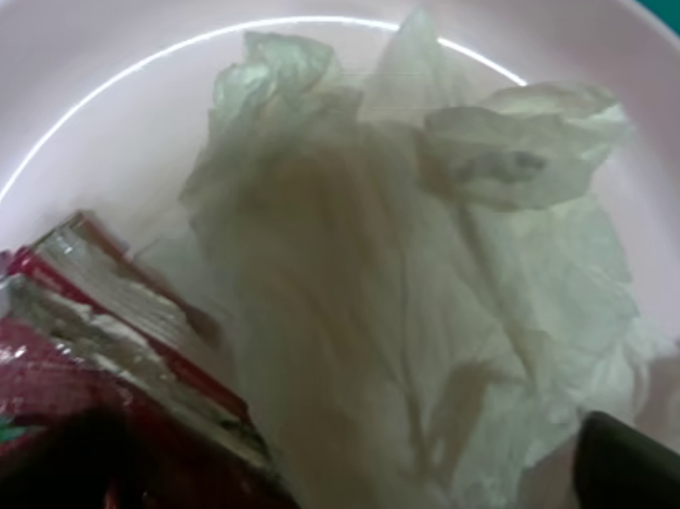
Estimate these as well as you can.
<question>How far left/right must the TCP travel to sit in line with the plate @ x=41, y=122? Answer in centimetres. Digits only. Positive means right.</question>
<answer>-5.7</answer>
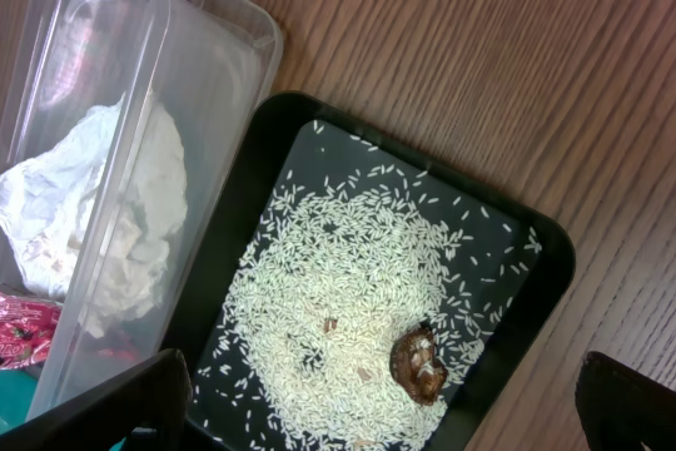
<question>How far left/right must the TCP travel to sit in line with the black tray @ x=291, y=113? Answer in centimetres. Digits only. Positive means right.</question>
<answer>-5.4</answer>
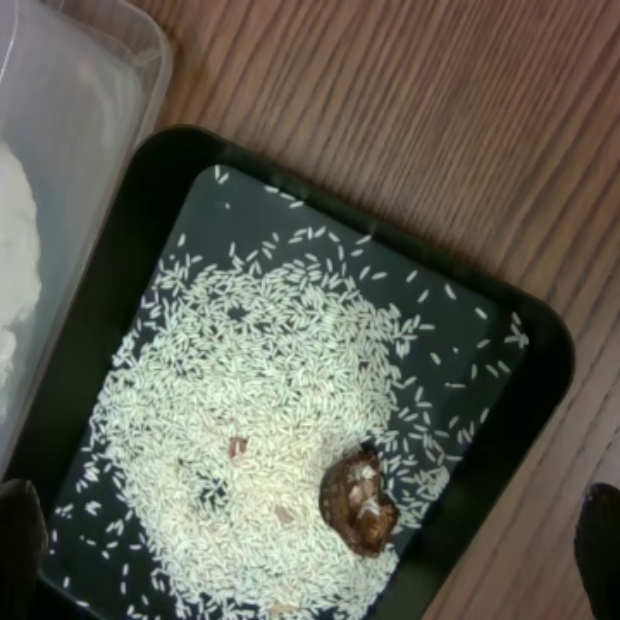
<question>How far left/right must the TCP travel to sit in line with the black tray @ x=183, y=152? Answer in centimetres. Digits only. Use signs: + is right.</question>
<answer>-5.4</answer>
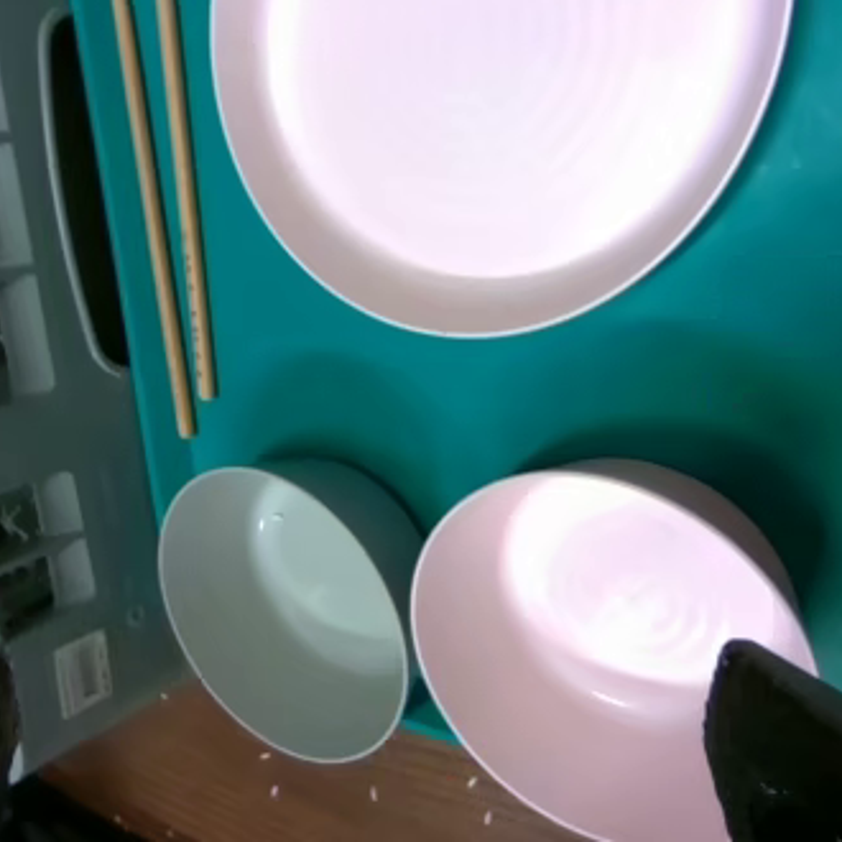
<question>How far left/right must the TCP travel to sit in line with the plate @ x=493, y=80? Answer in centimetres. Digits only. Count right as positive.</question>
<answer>+4.1</answer>
